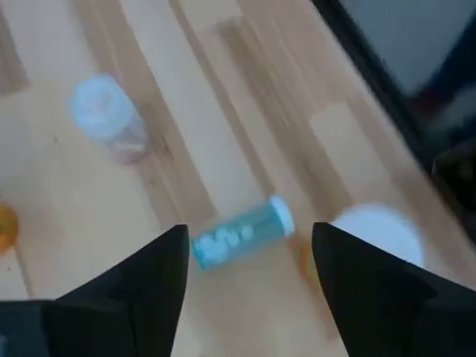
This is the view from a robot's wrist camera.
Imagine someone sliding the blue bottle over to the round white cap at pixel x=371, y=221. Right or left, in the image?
right

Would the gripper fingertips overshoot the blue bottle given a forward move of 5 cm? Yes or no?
no

